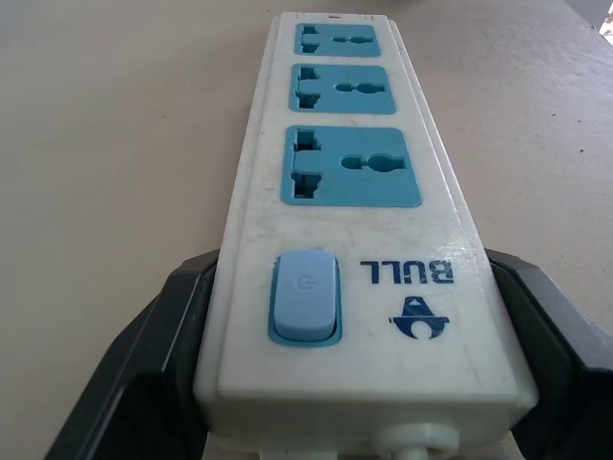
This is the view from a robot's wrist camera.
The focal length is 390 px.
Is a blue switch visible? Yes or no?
Yes.
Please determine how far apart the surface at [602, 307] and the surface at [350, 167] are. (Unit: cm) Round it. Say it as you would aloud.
Eight centimetres.
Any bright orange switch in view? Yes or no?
No.
